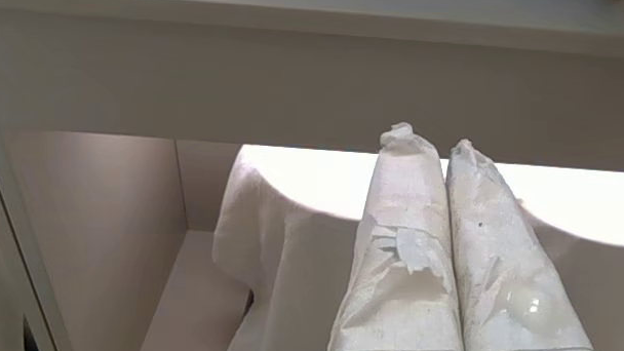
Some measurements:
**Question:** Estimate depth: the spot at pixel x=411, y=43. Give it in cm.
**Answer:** The spot at pixel x=411, y=43 sits about 40.8 cm away.

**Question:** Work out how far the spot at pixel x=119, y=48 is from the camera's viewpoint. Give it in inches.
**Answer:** The depth is 17.2 in.

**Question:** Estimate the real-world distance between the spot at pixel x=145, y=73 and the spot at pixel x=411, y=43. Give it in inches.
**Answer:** They're about 6.7 in apart.

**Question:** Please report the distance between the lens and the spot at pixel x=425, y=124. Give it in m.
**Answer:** It's roughly 0.442 m from the lens.

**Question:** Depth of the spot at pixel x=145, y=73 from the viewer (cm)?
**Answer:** Looks like 44.6 cm.

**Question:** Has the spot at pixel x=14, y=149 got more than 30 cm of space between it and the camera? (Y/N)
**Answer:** Y

